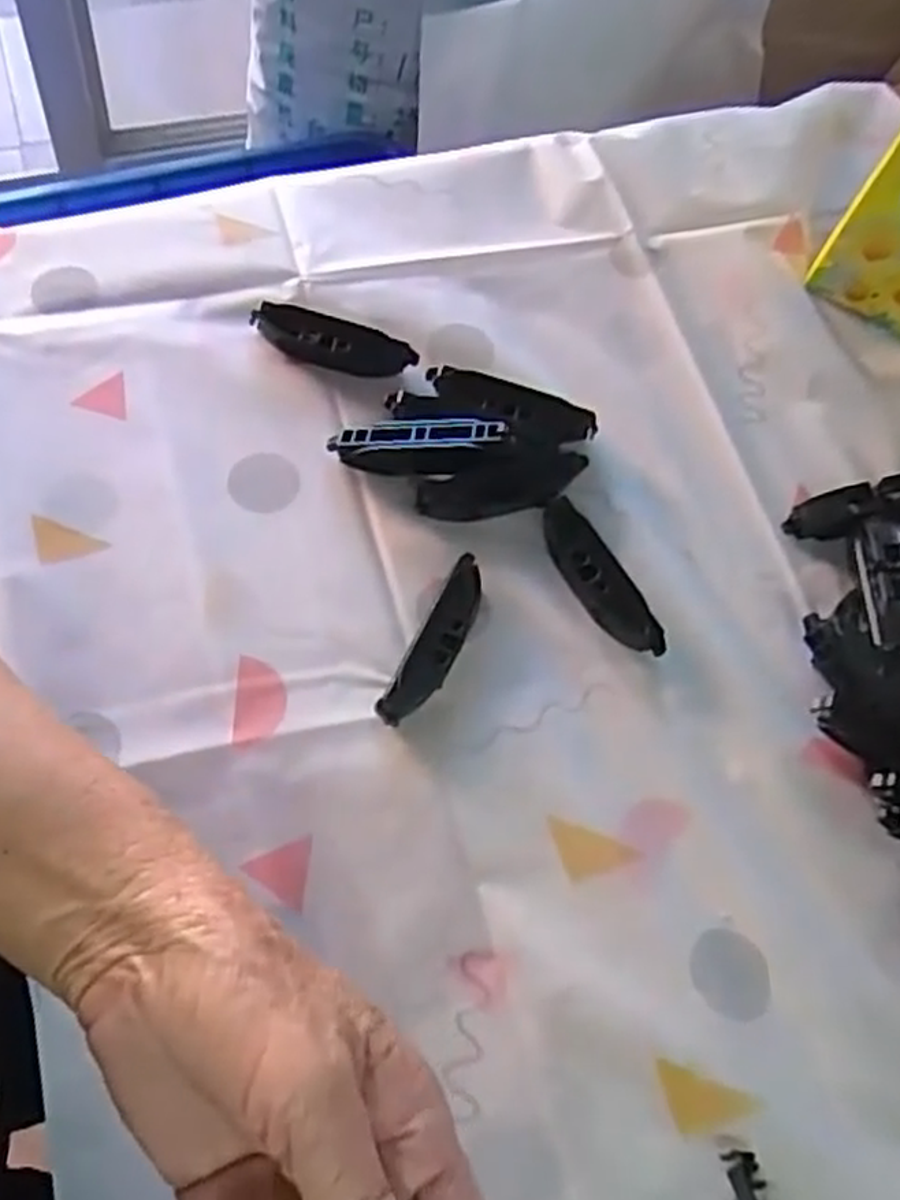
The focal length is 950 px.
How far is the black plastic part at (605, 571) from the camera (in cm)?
41.3
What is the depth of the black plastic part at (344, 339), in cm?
46.7
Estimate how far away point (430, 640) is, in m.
0.384
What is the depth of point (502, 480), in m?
0.417
